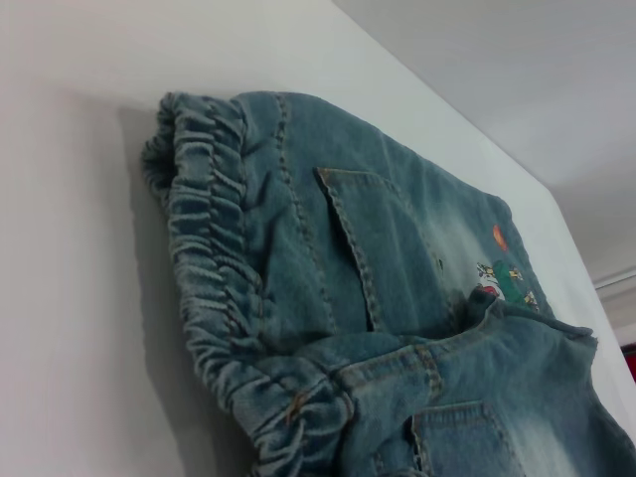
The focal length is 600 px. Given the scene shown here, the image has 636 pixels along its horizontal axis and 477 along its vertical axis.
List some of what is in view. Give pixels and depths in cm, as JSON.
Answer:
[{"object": "ruffled waistband", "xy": [219, 297], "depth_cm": 22.6}]

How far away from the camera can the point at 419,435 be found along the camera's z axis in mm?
305

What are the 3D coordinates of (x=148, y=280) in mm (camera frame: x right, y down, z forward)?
(-61, 14, 228)

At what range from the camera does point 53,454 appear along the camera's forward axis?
174 mm

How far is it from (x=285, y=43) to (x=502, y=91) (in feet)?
1.174

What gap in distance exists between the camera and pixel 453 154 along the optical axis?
621 millimetres

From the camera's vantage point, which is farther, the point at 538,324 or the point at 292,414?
the point at 538,324

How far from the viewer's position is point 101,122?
0.796 feet

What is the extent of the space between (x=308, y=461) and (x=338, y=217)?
148 mm

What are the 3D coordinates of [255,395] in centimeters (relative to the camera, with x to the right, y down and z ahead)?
(-1.9, 5.2, 20.8)

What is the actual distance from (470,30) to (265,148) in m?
0.355

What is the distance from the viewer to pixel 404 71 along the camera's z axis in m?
0.604

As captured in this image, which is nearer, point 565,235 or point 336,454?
point 336,454

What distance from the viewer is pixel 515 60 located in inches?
24.76

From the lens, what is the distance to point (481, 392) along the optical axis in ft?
1.201

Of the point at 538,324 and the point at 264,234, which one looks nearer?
the point at 264,234

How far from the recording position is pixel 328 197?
13.17 inches

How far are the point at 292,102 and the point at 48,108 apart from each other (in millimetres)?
143
